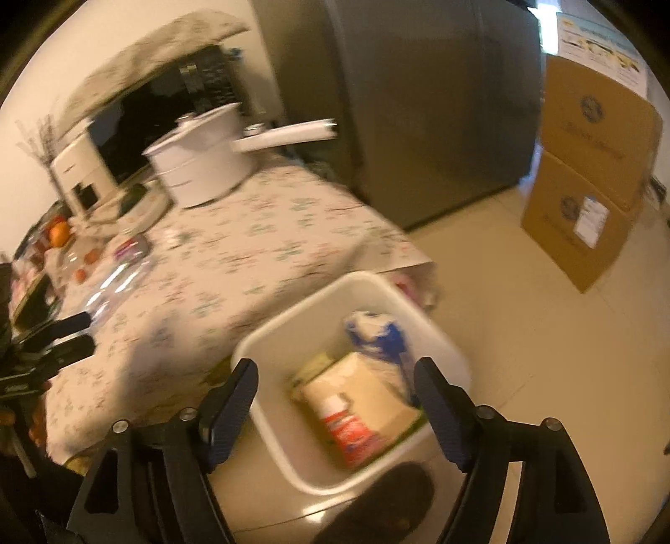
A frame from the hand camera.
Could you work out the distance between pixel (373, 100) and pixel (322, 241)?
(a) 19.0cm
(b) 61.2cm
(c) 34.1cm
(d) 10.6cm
c
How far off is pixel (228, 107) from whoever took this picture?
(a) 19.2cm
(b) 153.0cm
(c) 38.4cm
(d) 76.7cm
c
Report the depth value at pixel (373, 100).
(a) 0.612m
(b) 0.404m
b
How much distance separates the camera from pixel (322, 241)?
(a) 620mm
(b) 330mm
b
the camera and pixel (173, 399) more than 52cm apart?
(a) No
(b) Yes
a
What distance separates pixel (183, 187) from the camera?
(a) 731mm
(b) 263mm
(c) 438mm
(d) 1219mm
c
